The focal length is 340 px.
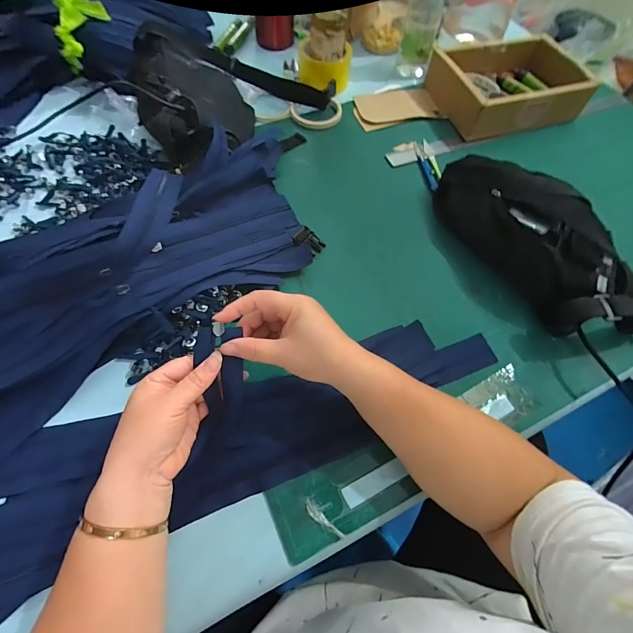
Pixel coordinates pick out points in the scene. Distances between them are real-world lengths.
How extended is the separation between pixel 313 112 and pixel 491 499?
627 mm

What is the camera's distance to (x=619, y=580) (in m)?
0.21

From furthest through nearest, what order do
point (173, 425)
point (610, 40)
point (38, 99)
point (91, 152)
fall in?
point (610, 40)
point (38, 99)
point (91, 152)
point (173, 425)

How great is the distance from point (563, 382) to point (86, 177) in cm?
70.3

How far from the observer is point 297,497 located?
13.43 inches

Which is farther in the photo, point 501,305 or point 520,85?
point 520,85

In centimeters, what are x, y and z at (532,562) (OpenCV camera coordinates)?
(16.3, 18.5, 25.9)

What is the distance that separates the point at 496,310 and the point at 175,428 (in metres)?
0.40

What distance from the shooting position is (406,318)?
43.6cm

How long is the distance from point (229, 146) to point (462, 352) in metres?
0.42

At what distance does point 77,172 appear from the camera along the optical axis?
20.39 inches

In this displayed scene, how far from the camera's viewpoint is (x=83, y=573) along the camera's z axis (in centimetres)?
24.8

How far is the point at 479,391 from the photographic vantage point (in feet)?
1.32

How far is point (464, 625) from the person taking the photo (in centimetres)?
22.7

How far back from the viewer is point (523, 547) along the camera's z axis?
27.0 centimetres

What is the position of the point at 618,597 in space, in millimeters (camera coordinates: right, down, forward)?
(178, 165, 202)

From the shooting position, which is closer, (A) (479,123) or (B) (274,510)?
(B) (274,510)

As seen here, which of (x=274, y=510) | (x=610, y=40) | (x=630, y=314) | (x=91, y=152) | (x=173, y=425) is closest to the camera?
(x=173, y=425)

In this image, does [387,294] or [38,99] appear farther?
[38,99]

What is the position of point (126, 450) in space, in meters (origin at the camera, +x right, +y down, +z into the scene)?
(-0.150, 0.106, 0.273)

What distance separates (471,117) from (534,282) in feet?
1.04

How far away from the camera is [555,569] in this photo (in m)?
0.24

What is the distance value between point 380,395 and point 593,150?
1093mm
